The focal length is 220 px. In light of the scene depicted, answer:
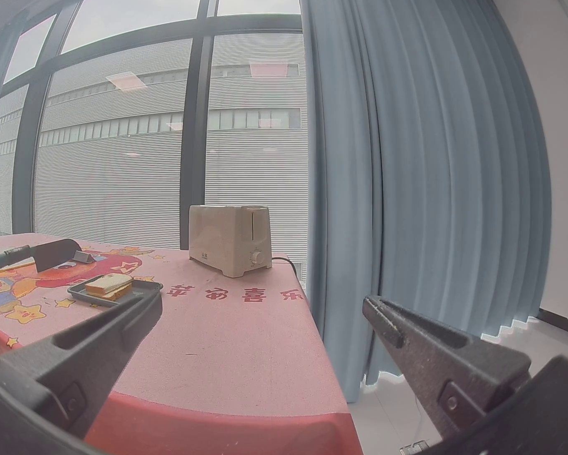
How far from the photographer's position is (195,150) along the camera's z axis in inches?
36.43

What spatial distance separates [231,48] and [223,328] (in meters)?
1.256

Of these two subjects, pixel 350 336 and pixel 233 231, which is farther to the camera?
pixel 350 336

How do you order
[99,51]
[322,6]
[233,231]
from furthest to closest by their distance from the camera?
1. [99,51]
2. [322,6]
3. [233,231]

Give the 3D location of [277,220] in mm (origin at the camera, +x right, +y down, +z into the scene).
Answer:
(-29, -34, 1030)

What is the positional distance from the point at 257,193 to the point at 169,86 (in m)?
0.774

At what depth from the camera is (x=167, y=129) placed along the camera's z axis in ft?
3.117

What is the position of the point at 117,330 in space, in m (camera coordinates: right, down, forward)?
(-0.060, 0.041, 0.064)

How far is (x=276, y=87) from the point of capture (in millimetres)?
934

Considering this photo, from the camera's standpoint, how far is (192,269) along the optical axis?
1.683 feet

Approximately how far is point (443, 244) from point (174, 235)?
132.1cm

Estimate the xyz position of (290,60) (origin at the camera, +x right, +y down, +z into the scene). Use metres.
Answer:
(0.051, -0.846, 0.916)

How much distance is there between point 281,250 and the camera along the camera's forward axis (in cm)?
105.2

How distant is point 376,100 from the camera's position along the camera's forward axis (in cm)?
80.4

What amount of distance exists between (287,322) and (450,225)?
101.6cm

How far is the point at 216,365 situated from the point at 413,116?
3.651ft

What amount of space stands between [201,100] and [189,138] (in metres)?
0.211

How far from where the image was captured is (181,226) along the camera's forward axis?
3.153 feet

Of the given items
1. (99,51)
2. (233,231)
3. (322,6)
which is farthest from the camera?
(99,51)

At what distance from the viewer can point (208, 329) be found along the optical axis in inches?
10.85

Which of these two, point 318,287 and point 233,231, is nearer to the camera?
point 233,231

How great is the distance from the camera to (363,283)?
810 mm

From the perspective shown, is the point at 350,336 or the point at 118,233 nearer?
the point at 350,336
